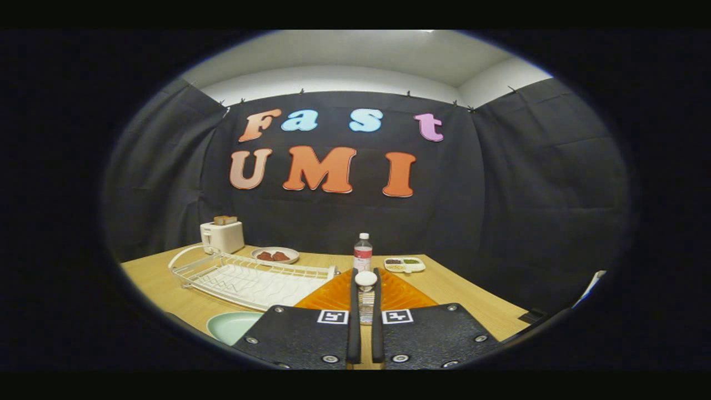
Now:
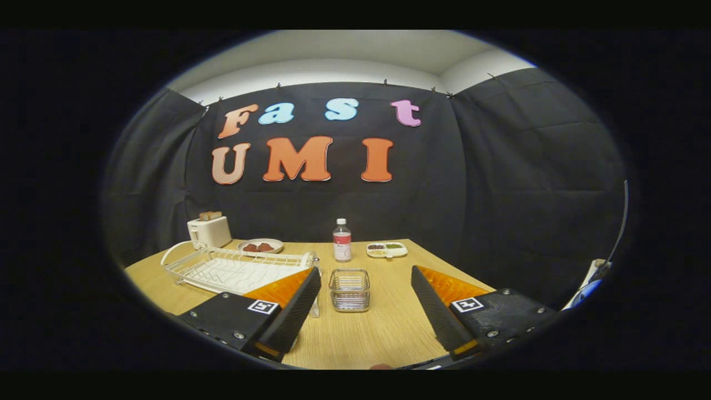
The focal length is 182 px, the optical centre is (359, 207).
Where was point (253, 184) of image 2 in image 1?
[271, 191]
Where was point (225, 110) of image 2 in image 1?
[247, 112]
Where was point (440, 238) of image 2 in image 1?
[455, 254]
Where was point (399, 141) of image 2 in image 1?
[421, 157]
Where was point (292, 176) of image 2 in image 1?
[313, 187]
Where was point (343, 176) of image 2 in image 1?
[365, 190]
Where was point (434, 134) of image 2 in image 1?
[455, 149]
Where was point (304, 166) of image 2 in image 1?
[325, 177]
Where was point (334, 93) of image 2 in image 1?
[358, 102]
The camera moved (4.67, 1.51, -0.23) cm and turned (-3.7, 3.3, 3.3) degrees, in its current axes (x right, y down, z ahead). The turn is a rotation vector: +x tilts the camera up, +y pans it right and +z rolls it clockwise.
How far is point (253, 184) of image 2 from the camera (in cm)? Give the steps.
Same point in image 1: (271, 191)
Lens distortion: too large to triangulate
Estimated depth ≈ 81.6 cm
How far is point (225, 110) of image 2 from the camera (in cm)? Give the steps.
Same point in image 1: (247, 112)
Lens distortion: too large to triangulate
Estimated depth ≈ 75.7 cm
